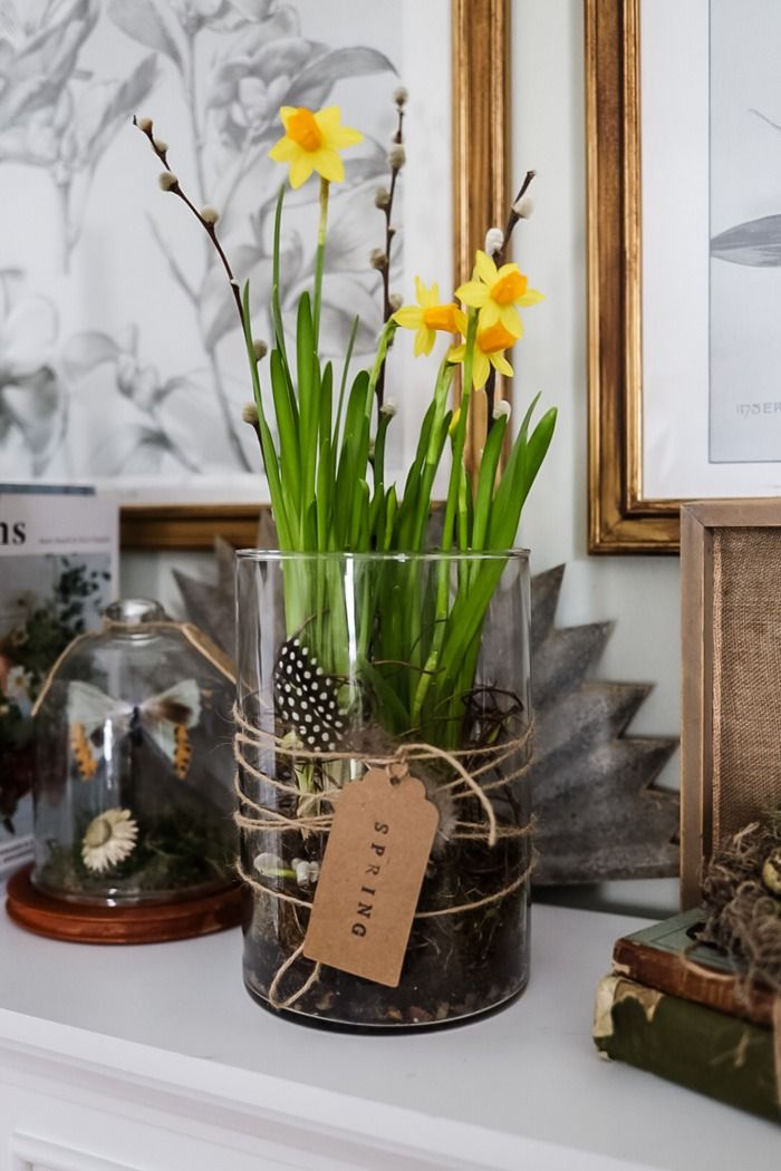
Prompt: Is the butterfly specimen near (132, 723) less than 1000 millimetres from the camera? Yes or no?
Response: yes

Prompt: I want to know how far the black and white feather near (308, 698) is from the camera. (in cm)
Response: 69.6 centimetres

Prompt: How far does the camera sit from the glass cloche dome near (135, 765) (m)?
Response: 0.847 metres

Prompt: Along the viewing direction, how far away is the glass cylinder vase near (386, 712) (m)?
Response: 0.695 metres

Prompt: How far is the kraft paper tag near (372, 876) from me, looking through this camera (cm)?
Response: 67.6 centimetres

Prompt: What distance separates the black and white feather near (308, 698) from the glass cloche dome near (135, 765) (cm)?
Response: 18.4 centimetres

